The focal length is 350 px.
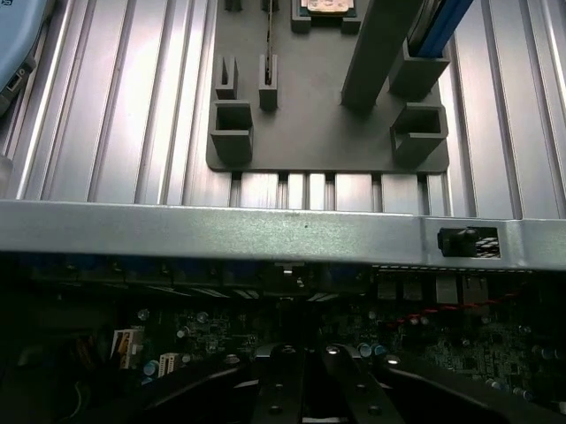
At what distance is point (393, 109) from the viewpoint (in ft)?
1.034

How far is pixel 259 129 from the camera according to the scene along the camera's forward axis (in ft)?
1.008

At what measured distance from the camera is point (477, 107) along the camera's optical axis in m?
0.320

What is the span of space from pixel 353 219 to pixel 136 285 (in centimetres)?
10.3

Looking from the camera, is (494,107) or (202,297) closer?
(202,297)

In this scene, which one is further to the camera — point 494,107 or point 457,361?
point 494,107

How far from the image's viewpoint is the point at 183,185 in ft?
0.973

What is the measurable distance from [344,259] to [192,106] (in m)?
0.261

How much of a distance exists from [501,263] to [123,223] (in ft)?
0.395

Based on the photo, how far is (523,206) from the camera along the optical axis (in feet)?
0.954

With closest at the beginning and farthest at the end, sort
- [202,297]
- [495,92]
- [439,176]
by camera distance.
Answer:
1. [202,297]
2. [439,176]
3. [495,92]

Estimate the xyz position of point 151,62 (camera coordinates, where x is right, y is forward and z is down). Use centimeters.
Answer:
(-12.5, 33.2, -14.9)

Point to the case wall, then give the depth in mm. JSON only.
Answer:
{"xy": [266, 233], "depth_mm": 109}

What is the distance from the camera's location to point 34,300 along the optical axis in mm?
159

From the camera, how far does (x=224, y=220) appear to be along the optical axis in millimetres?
110

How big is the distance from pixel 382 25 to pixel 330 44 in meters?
0.119

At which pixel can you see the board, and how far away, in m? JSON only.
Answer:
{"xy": [442, 336], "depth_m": 0.243}

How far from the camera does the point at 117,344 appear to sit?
0.214m

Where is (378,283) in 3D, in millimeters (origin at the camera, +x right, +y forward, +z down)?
(66, 239, 46)
